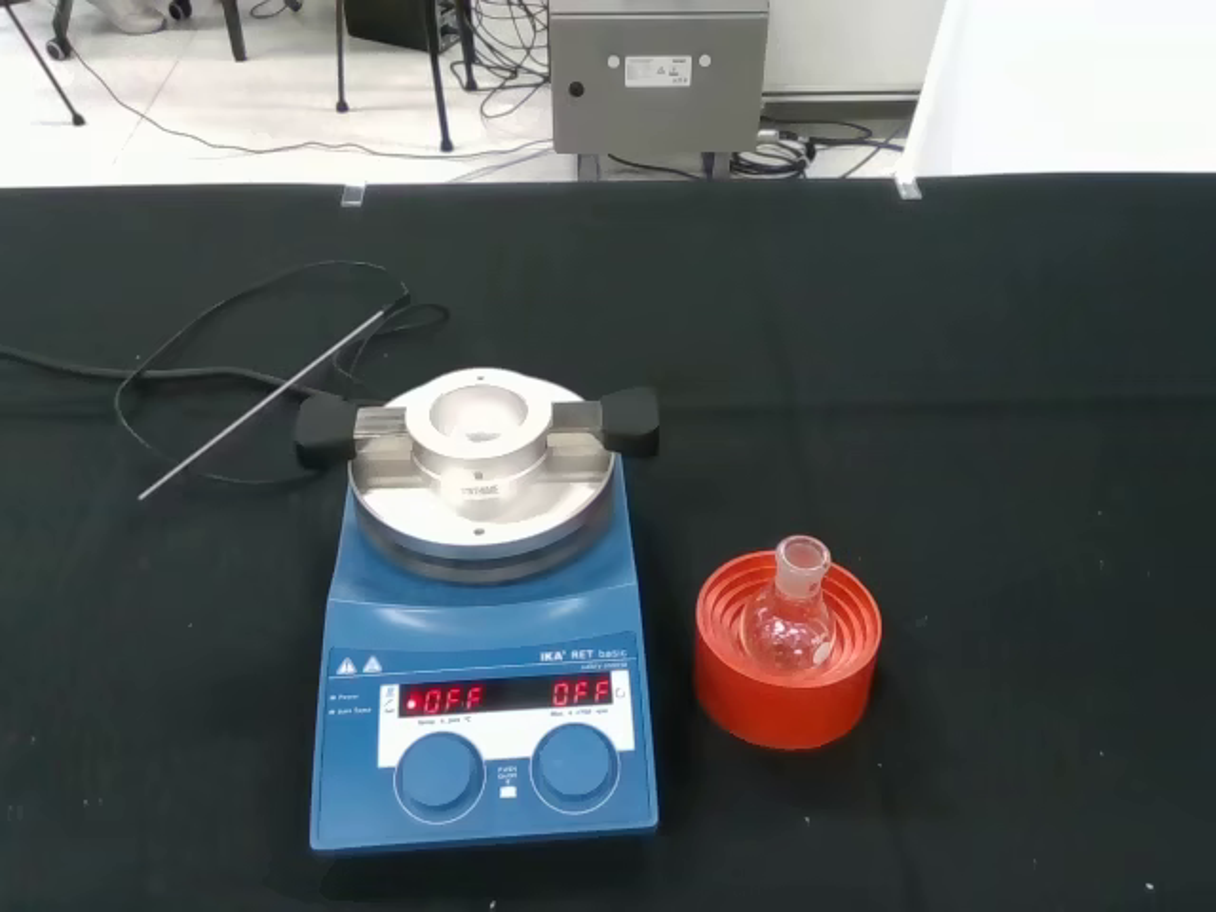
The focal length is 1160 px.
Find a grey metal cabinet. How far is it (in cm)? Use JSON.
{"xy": [660, 71], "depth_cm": 235.0}
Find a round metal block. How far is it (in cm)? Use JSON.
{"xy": [477, 464], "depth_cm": 58.6}
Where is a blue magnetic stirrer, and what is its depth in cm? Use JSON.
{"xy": [485, 677], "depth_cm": 56.2}
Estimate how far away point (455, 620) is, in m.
0.579
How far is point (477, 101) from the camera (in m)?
2.923
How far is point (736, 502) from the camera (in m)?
0.732
